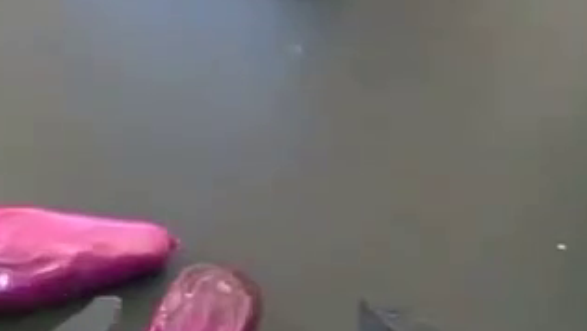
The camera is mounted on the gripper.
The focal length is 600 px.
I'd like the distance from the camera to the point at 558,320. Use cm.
16.3
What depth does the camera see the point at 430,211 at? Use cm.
17.9
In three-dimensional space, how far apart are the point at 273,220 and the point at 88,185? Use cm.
5.7
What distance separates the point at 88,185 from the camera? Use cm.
17.4
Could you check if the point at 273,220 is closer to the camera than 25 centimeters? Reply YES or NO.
YES
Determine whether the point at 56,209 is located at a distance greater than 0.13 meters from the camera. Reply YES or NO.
YES
